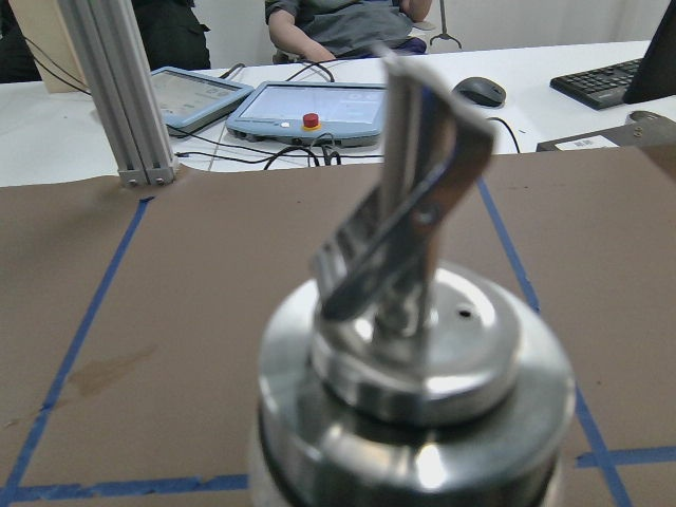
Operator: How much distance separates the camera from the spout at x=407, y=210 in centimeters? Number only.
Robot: 14.7
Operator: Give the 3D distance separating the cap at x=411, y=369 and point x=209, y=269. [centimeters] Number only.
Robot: 35.4
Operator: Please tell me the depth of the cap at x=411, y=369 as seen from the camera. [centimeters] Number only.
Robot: 16.5
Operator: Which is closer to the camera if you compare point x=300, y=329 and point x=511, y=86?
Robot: point x=300, y=329
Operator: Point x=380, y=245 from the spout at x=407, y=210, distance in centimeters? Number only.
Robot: 1.5
